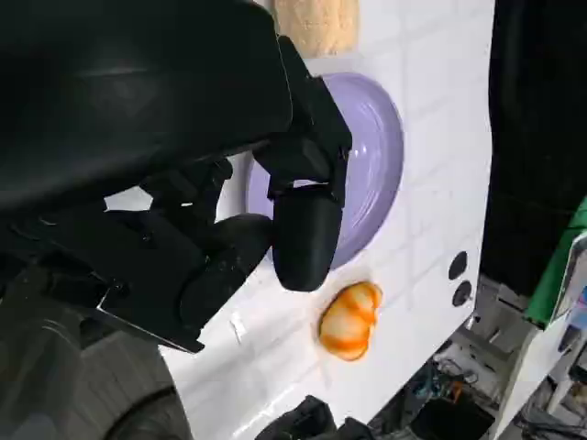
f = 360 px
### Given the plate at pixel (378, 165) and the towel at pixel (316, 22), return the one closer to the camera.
towel

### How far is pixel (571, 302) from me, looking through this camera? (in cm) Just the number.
93.5

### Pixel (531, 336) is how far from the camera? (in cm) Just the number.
96.5

